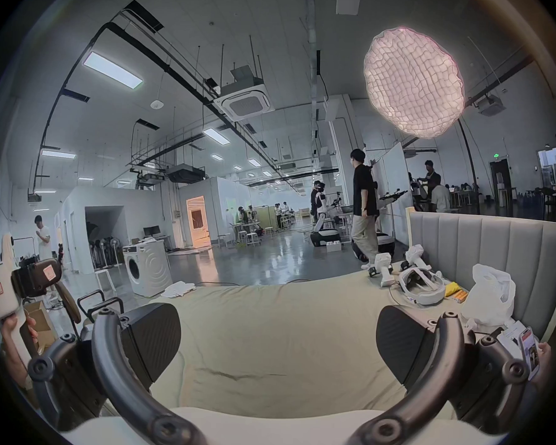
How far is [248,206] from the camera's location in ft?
26.472

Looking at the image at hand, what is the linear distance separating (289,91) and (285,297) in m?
6.443

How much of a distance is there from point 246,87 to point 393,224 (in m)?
3.908

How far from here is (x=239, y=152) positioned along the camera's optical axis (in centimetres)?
756.0

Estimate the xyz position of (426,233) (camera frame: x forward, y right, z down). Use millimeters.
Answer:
(816, 897, 72)

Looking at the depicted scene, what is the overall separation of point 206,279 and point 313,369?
3.032 meters

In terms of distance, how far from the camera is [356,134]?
5.523m

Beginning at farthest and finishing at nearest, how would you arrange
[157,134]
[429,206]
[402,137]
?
[402,137] → [157,134] → [429,206]

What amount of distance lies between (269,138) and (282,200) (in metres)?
3.367

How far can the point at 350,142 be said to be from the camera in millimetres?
5600

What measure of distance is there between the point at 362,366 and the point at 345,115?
7153mm

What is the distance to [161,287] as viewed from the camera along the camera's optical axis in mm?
2359

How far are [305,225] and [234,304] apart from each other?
6.463 meters

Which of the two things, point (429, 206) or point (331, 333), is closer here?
point (331, 333)

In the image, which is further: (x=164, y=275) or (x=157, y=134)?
(x=157, y=134)

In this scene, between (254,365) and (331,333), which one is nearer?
(254,365)

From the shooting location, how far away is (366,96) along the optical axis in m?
5.270

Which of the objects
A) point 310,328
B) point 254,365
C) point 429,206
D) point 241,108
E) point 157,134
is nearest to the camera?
point 254,365

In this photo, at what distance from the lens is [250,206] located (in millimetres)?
7861

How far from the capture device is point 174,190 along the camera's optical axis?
23.739ft

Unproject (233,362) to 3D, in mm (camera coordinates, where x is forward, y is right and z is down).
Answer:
(487, -158, 498)

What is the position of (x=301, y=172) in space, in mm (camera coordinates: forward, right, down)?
(7968, 1084, -2317)

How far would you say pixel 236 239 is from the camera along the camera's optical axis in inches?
281.65
